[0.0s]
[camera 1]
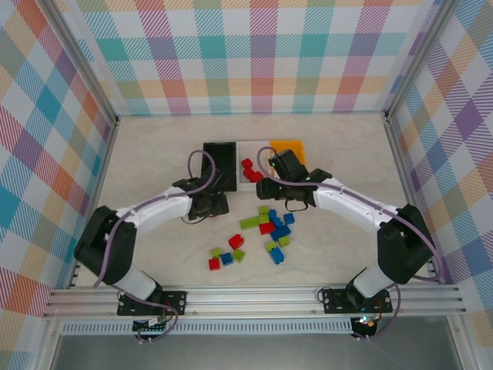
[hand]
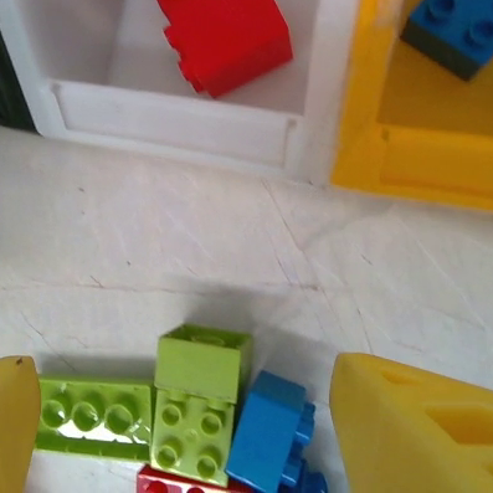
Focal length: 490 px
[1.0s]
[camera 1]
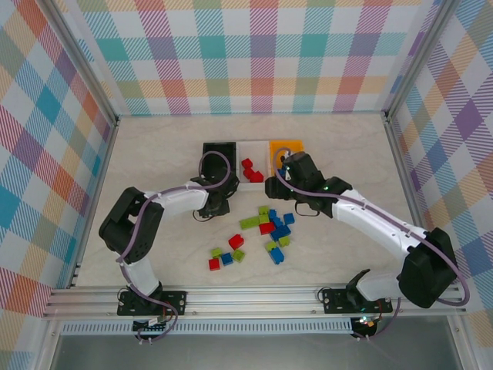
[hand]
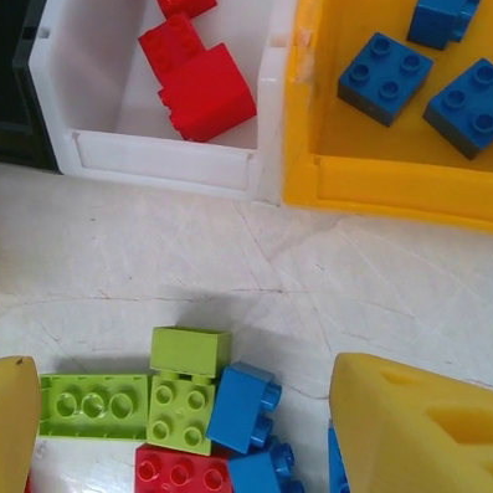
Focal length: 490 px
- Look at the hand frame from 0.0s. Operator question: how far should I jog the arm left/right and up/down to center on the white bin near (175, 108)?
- Left: 0.1 inches / up: 0.9 inches
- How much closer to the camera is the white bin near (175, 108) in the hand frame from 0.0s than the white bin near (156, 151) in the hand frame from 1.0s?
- 2.4 inches
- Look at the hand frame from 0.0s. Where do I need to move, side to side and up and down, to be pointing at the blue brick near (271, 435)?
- Right: 1.2 inches / down: 3.0 inches
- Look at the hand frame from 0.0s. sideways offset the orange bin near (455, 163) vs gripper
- Right: 3.3 inches
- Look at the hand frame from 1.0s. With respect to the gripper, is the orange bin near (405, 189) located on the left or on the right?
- Right
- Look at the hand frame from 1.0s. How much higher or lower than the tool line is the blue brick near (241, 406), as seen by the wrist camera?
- Down: 4.0 inches
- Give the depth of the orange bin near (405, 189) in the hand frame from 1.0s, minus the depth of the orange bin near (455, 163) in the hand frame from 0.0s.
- 2.0 inches
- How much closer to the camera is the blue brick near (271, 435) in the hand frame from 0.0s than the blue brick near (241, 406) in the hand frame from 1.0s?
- 1.6 inches
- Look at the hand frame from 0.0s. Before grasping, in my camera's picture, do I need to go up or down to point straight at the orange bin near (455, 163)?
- Up
